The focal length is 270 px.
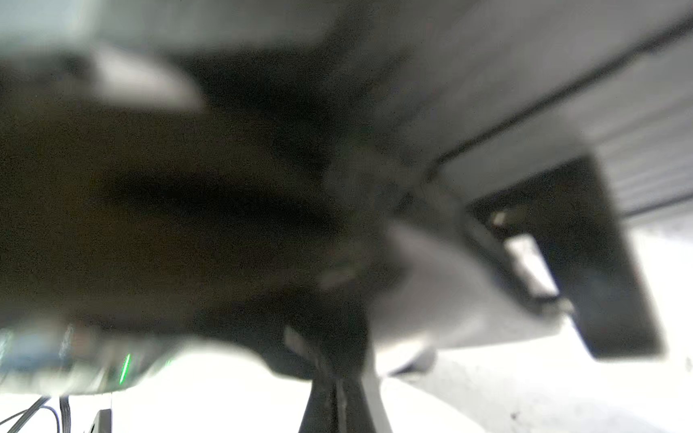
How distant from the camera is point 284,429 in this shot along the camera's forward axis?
161mm

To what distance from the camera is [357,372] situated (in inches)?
3.28

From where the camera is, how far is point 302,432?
6.2 cm

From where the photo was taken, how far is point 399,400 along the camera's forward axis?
0.15 metres

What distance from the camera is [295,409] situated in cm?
16.0

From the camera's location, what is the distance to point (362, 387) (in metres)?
0.08

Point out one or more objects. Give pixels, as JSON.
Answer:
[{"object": "dark latch fitting", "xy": [582, 267]}]

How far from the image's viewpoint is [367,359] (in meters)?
0.09
